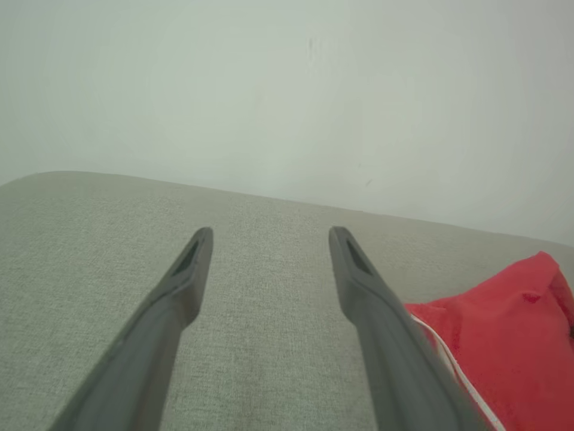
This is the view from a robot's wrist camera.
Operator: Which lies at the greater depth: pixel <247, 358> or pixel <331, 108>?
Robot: Pixel <331, 108> is more distant.
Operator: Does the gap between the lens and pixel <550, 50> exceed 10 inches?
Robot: yes
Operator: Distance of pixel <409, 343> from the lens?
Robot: Around 2.5 inches.
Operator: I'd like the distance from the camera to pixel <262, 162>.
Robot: The camera is 23.7 inches from pixel <262, 162>.
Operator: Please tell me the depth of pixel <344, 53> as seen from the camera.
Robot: About 20.7 inches.
